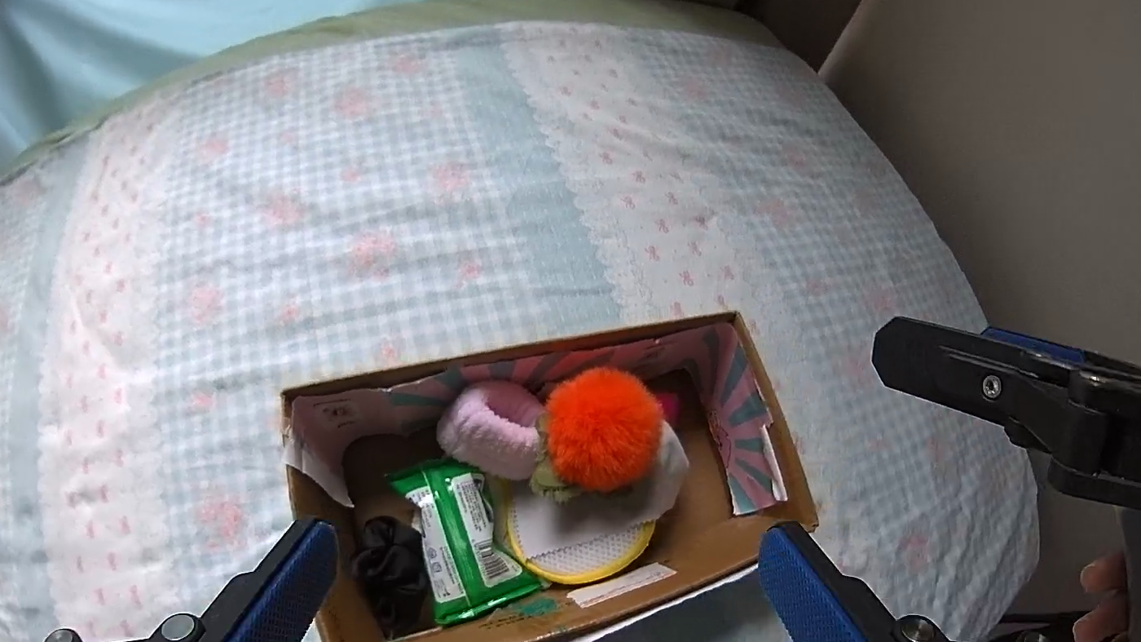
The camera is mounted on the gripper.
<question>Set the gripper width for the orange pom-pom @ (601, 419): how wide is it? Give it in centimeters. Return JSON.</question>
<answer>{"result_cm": 6.8}</answer>
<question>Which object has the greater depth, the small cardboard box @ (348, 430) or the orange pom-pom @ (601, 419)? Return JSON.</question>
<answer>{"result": "small cardboard box"}</answer>
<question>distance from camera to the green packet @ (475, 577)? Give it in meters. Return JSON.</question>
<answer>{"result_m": 0.307}</answer>
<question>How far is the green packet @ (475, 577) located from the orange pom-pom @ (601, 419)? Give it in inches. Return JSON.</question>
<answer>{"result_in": 5.3}</answer>
